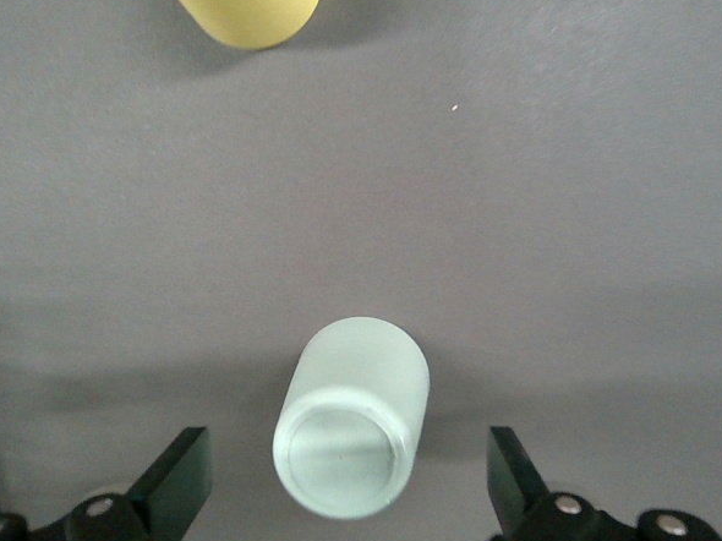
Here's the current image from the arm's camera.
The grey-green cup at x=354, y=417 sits 0.18 meters from the camera.
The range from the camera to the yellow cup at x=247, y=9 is 0.21 meters.
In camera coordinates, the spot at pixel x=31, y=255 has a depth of 0.27 meters.
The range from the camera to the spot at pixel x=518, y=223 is 0.25 meters.
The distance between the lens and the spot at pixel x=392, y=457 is 0.18 meters.
